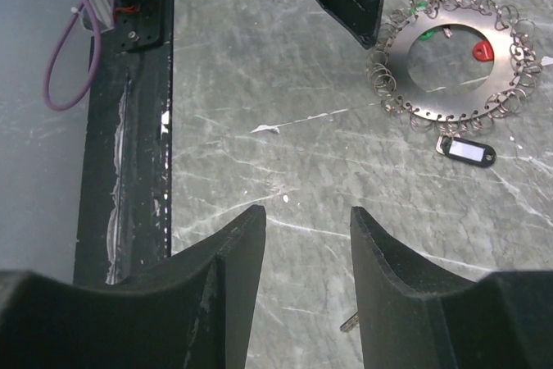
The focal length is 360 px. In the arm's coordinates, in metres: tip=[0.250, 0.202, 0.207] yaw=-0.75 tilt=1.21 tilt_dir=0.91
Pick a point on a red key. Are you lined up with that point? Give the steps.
Red key: pixel (482, 52)
Where the gripper would land if lowered straight down: (361, 257)
Error right in the picture ≈ 0.134 m
Error up in the picture ≈ 0.204 m
Picture right, in the arm's axes = (cos(yaw), sin(yaw)) = (cos(-0.75), sin(-0.75)) = (0.732, -0.682)
Picture up, in the arm's axes = (-sin(yaw), cos(yaw)) = (0.682, 0.732)
Move = error right × picture right + error up × picture up = 0.134 × (0.732, -0.682) + 0.204 × (0.682, 0.732) = (0.237, 0.058) m
Target = tip + move = (0.250, 0.202) + (0.237, 0.058) = (0.487, 0.260) m
Distance to move = √(0.237² + 0.058²) = 0.244 m
Lined up (within 0.02 m)? 0.244 ≥ 0.02, so no
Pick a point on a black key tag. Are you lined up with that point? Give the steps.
Black key tag: pixel (470, 152)
Where the gripper would land if lowered straight down: (361, 257)
Error right in the picture ≈ 0.108 m
Error up in the picture ≈ 0.095 m
Picture right, in the arm's axes = (cos(yaw), sin(yaw)) = (cos(-0.75), sin(-0.75)) = (0.732, -0.682)
Picture up, in the arm's axes = (-sin(yaw), cos(yaw)) = (0.682, 0.732)
Move = error right × picture right + error up × picture up = 0.108 × (0.732, -0.682) + 0.095 × (0.682, 0.732) = (0.144, -0.004) m
Target = tip + move = (0.250, 0.202) + (0.144, -0.004) = (0.394, 0.198) m
Distance to move = √(0.144² + (-0.004)²) = 0.144 m
Lined up (within 0.02 m)? 0.144 ≥ 0.02, so no
